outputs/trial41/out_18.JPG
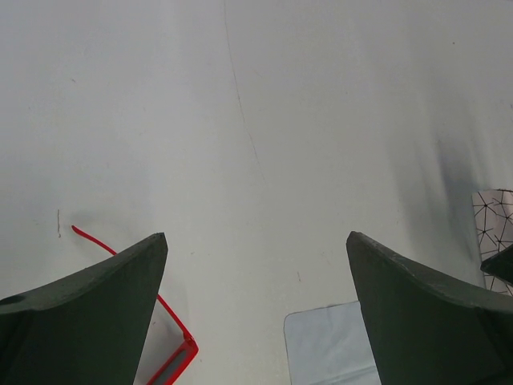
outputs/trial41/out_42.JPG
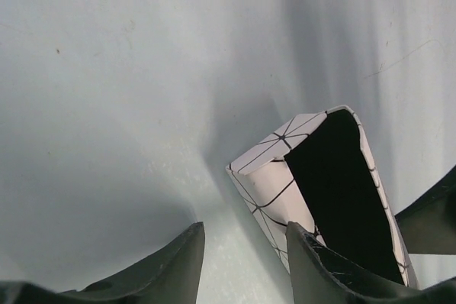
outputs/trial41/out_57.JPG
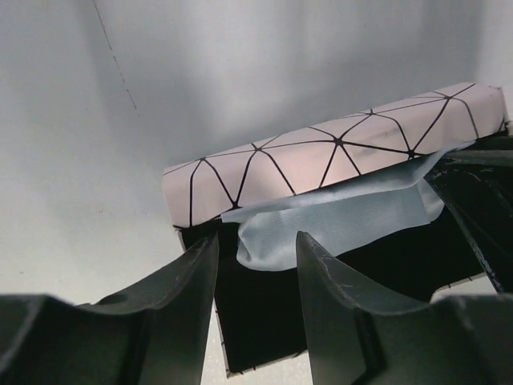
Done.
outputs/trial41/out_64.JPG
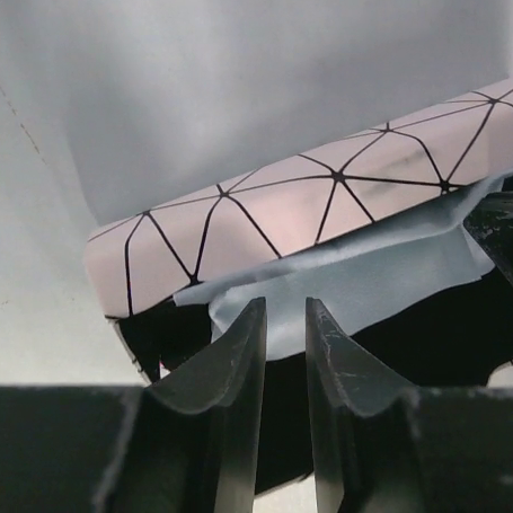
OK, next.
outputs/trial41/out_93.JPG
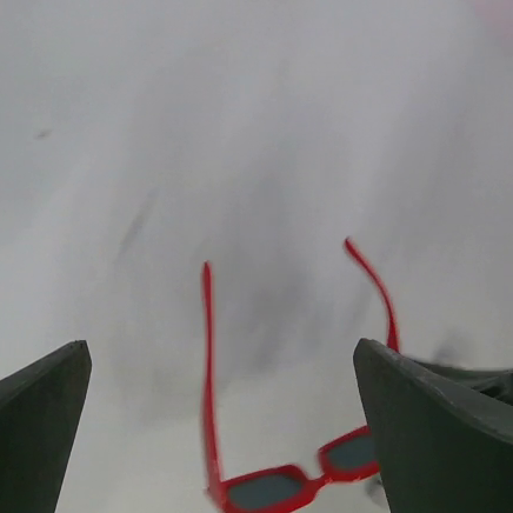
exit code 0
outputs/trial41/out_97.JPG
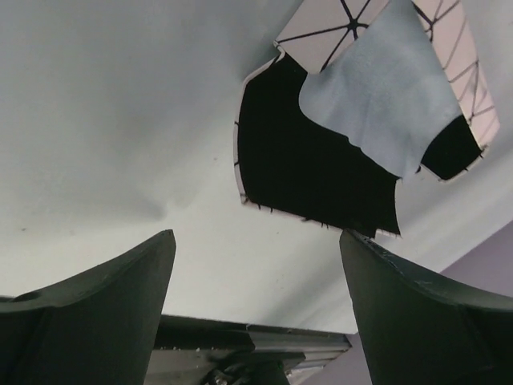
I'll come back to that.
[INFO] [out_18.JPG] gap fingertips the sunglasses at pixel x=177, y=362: 17.7 centimetres
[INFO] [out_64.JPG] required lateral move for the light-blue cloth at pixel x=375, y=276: right
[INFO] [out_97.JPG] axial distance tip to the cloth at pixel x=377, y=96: 6.7 centimetres
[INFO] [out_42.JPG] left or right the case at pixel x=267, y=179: right
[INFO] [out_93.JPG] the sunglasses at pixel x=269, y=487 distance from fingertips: 17.3 centimetres
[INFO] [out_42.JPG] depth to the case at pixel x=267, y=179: 13.7 centimetres
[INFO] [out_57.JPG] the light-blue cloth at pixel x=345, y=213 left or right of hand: right
